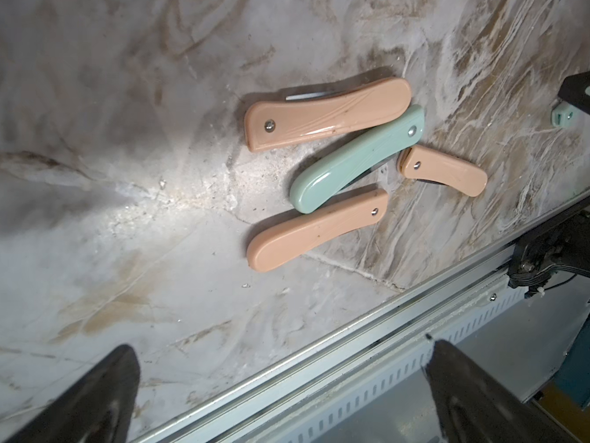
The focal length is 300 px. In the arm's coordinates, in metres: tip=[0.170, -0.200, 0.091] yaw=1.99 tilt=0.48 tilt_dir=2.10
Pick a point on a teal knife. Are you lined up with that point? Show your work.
Teal knife: pixel (328, 176)
Spot straight below the gripper: (215, 233)
Gap right in the image ≈ 0.063 m
Gap up in the image ≈ 0.022 m
Image right, in the arm's axes = (cos(yaw), sin(yaw)) = (cos(1.99), sin(1.99)) = (-0.407, 0.913)
Image up, in the arm's axes = (-sin(yaw), cos(yaw)) = (-0.913, -0.407)
Move = gap right · image right + gap up · image up = 0.063 · (-0.407, 0.913) + 0.022 · (-0.913, -0.407) = (-0.046, 0.049) m
Target = tip + move = (0.170, -0.200) + (-0.046, 0.049) = (0.124, -0.151) m
Distance to move = √((-0.046)² + 0.049²) = 0.067 m
Lined up (within 0.02 m)? 0.067 ≥ 0.02, so no
